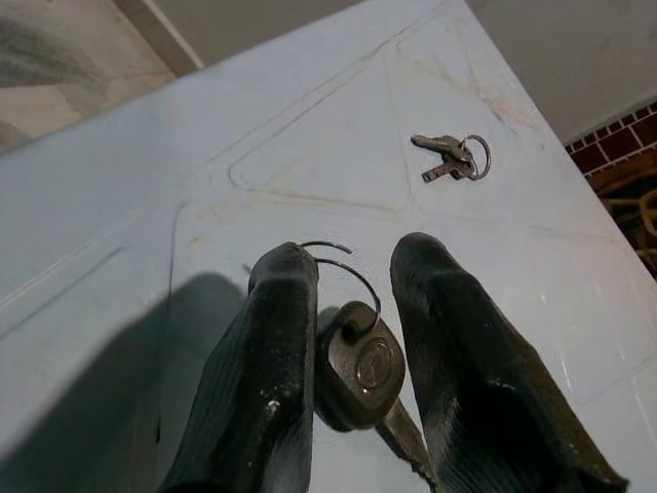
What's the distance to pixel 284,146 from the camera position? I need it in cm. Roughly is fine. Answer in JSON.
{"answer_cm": 16}
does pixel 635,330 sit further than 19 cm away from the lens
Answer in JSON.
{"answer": true}
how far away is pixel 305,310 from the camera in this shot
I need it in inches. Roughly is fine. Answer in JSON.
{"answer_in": 3}
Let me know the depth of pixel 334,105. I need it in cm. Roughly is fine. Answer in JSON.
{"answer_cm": 19}
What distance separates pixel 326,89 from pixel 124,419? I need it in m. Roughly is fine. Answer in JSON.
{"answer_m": 0.15}
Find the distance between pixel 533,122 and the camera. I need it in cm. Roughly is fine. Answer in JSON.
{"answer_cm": 40}
